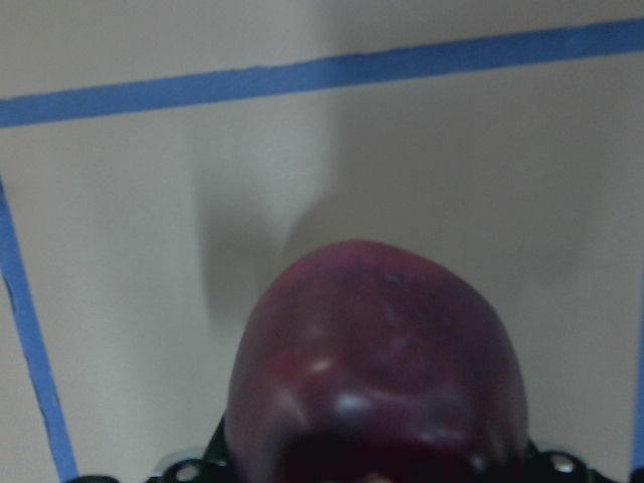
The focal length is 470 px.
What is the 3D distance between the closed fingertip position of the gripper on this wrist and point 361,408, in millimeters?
54

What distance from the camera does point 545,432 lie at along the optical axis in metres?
0.19

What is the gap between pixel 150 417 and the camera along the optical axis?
19.3cm

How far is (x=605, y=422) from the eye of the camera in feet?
0.62

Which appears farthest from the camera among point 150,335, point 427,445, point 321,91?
point 150,335

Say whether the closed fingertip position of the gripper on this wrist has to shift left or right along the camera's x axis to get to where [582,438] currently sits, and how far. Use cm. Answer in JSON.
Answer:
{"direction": "right", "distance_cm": 9.3}

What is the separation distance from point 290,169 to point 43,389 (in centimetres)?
13.7

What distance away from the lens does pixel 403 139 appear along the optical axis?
0.528ft

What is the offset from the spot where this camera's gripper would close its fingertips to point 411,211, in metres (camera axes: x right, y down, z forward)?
(0.019, -0.069, 0.008)

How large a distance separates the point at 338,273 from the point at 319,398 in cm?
4.1

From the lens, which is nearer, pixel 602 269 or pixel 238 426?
pixel 238 426

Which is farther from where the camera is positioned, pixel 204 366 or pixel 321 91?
pixel 204 366

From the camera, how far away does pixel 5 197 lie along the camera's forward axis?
16.9cm

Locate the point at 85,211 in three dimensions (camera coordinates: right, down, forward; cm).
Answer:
(-8.8, -1.2, 17.1)

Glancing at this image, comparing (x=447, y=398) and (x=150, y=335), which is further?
(x=150, y=335)

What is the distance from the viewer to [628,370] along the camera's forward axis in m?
0.18

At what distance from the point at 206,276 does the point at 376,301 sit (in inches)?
3.00

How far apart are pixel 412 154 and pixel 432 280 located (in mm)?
46

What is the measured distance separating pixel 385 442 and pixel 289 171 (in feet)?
0.31

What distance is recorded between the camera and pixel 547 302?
0.18 metres

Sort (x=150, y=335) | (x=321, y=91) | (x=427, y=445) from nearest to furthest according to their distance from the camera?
(x=427, y=445) < (x=321, y=91) < (x=150, y=335)

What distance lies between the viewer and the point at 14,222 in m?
0.17

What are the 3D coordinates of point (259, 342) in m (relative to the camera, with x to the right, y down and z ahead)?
(-0.018, 0.028, 0.131)

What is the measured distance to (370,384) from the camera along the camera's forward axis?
0.11 metres

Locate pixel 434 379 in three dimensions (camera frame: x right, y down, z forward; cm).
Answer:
(2.7, 3.3, 11.4)

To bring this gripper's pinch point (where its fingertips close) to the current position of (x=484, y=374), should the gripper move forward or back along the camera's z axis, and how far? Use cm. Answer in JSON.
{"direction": "back", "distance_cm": 3.6}
